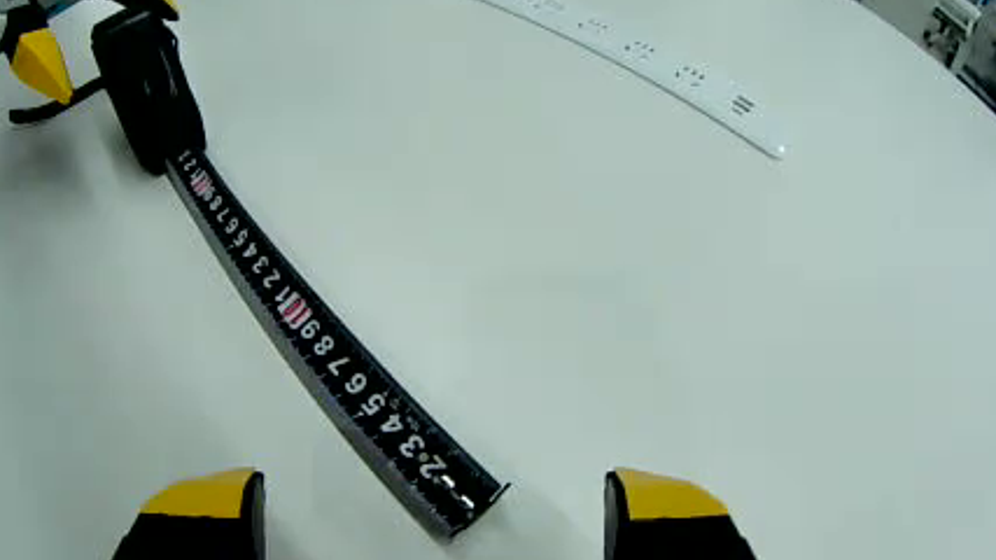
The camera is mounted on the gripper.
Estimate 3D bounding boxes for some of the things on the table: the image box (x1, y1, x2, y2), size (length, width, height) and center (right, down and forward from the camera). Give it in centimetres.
- black tape measure: [168, 149, 506, 539]; [22.5, 2.6, 1.7]; [-8.6, 0.8, 18.4] cm

